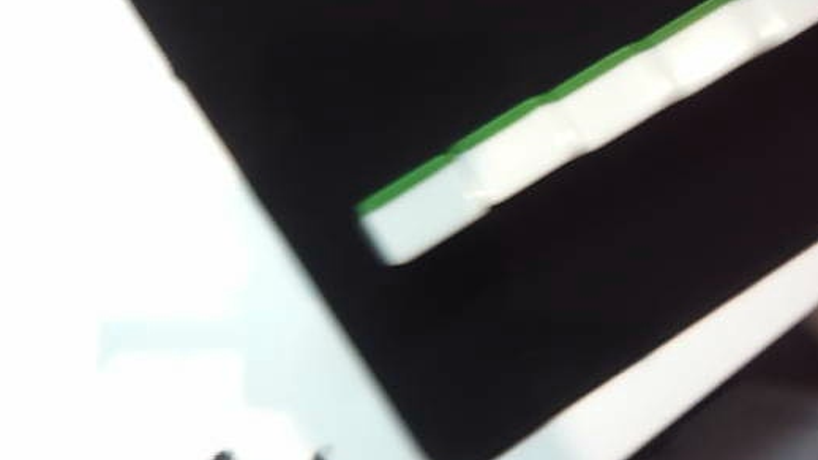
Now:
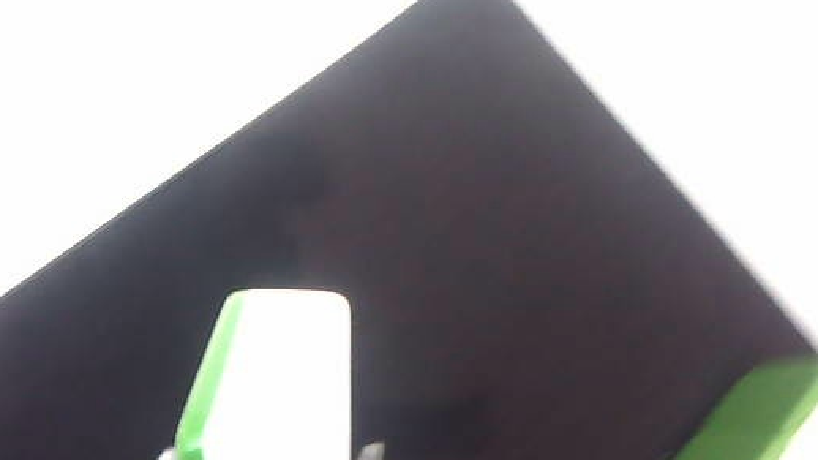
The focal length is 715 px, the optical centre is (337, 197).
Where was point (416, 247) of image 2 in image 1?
out of view
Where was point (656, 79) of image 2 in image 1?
out of view
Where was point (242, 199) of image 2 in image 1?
out of view
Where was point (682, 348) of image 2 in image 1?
out of view
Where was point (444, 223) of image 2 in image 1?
out of view
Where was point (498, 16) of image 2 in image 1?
out of view
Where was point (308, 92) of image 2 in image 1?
out of view
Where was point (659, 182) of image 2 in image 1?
out of view
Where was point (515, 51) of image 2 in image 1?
out of view
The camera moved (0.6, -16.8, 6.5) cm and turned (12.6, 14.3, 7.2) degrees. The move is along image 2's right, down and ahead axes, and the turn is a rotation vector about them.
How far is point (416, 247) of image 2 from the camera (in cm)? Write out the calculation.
Match in image 1: out of view, so can't triangulate
Depth ~ 27.1 cm
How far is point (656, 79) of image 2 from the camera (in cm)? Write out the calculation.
Match in image 1: out of view, so can't triangulate
Depth ~ 32.4 cm
